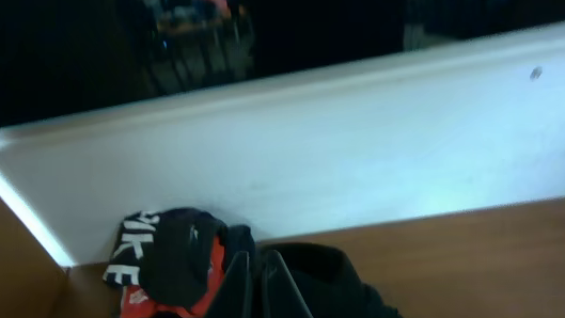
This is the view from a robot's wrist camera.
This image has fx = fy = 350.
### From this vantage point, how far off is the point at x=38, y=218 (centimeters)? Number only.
75.4

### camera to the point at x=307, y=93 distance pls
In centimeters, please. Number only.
61.6

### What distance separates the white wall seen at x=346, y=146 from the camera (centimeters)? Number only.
69.2

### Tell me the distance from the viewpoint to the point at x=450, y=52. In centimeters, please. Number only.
61.6

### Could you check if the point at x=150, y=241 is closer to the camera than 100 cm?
yes

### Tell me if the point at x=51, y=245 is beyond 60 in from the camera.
no

